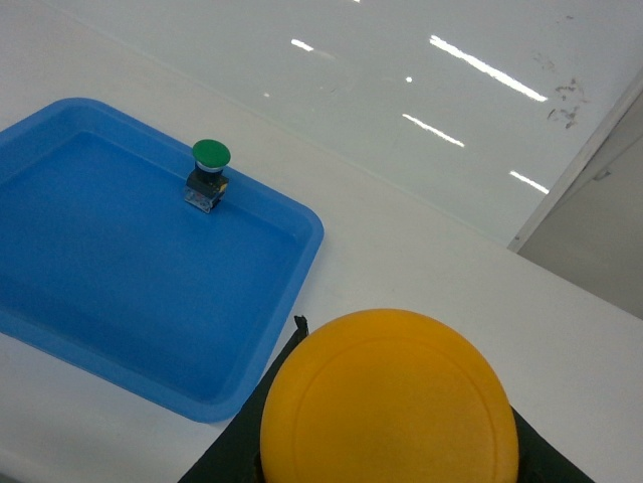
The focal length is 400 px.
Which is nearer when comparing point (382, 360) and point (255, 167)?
point (382, 360)

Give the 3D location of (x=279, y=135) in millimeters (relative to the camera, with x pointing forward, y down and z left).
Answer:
(589, -173, 67)

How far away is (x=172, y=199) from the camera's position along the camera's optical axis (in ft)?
1.451

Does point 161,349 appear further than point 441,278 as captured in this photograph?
No

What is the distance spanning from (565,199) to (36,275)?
2.214 ft

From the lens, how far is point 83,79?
51.2 cm

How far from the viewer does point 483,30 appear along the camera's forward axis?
522mm

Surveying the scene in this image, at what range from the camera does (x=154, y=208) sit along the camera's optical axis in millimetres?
428

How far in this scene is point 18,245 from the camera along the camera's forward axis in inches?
13.93

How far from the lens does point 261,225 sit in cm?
46.6

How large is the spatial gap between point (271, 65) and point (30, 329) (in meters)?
0.452

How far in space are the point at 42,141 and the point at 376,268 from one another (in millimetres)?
388

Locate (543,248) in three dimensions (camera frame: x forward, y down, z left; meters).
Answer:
(0.660, -0.009, -0.358)

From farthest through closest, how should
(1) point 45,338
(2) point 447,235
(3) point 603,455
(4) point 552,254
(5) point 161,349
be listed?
(4) point 552,254
(2) point 447,235
(3) point 603,455
(5) point 161,349
(1) point 45,338

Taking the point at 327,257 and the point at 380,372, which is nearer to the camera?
the point at 380,372

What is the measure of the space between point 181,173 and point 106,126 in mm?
97

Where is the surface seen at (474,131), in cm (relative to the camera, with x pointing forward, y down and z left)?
(57.7, -17.7, -21.5)

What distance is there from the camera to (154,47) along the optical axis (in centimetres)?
58.8

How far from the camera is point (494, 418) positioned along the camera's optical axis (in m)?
0.063

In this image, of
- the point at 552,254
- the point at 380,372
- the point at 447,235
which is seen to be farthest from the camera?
the point at 552,254

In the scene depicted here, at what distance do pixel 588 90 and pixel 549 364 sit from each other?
37.4 centimetres

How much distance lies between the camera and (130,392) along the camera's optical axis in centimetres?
31.7

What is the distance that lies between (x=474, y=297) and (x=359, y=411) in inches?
20.10
